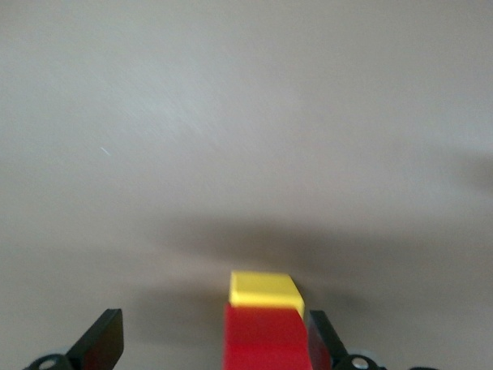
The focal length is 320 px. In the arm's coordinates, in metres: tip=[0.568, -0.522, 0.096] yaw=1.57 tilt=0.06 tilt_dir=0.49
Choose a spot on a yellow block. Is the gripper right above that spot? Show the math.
Yellow block: pixel (252, 288)
Where the gripper would land: (220, 255)
Offset right in the picture ≈ 0.025 m
Offset up in the picture ≈ -0.018 m
Picture right, in the arm's axes = (cos(yaw), sin(yaw)) = (cos(1.57), sin(1.57)) = (0.001, 1.000)
Picture up, in the arm's axes = (-sin(yaw), cos(yaw)) = (-1.000, 0.001)
Move = offset right × picture right + offset up × picture up = 0.025 × (0.001, 1.000) + (-0.018) × (-1.000, 0.001) = (0.018, 0.025) m
New position = tip + move = (0.568, -0.522) + (0.018, 0.025) = (0.586, -0.497) m
Distance to move = √(0.018² + 0.025²) = 0.031 m
Lined up (within 0.02 m)? 0.031 ≥ 0.02, so no
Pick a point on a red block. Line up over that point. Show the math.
Red block: pixel (267, 356)
Where the gripper would land: (220, 255)
Offset right in the picture ≈ 0.028 m
Offset up in the picture ≈ -0.034 m
Picture right, in the arm's axes = (cos(yaw), sin(yaw)) = (cos(1.57), sin(1.57)) = (0.001, 1.000)
Picture up, in the arm's axes = (-sin(yaw), cos(yaw)) = (-1.000, 0.001)
Move = offset right × picture right + offset up × picture up = 0.028 × (0.001, 1.000) + (-0.034) × (-1.000, 0.001) = (0.034, 0.028) m
New position = tip + move = (0.568, -0.522) + (0.034, 0.028) = (0.602, -0.494) m
Distance to move = √(0.034² + 0.028²) = 0.044 m
Lined up already (within 0.02 m)? 0.044 ≥ 0.02, so no
